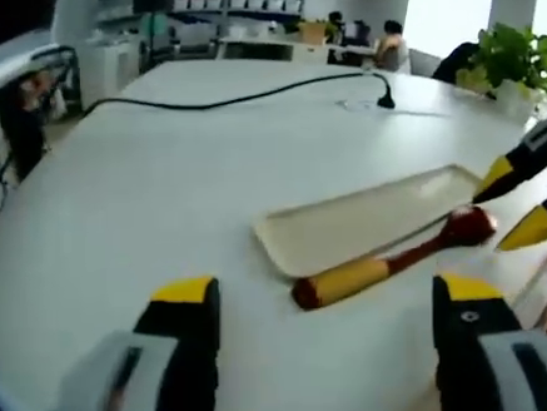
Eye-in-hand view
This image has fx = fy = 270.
Operator: depth from camera for the tray at (358, 218)
In inches, please. Round it.
Robot: about 7 inches
Operator: what is distance of the spoon at (358, 275) to the camera
In inches, please. Round it.
Robot: about 5 inches
Operator: Figure out whether the potted plant at (515, 62) or pixel (482, 328) is nearer the camera.
Robot: pixel (482, 328)
Operator: Let me know the depth of pixel (153, 16). In inches, please. Round it.
Robot: about 99 inches
Operator: How far apart are the potted plant at (515, 62) and the spoon at (358, 275) in real space, point to point, in inches? Round it.
Robot: about 37 inches
Operator: Check whether pixel (276, 265) lies at a greater depth than pixel (237, 337).
Robot: yes
Operator: Guess how far pixel (419, 328) is from the lens. In inches, please. Round it.
Robot: about 4 inches
